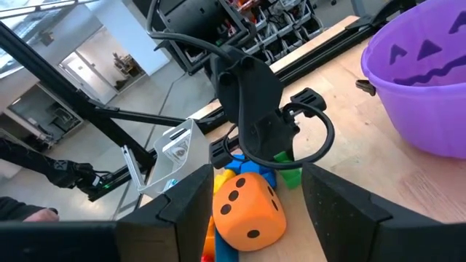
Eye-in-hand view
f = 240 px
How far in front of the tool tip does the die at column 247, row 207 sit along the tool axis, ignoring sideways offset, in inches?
5.9 in.

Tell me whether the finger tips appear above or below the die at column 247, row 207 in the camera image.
Above.

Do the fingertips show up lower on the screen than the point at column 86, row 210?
No.

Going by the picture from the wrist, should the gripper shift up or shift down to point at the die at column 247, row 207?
Down.

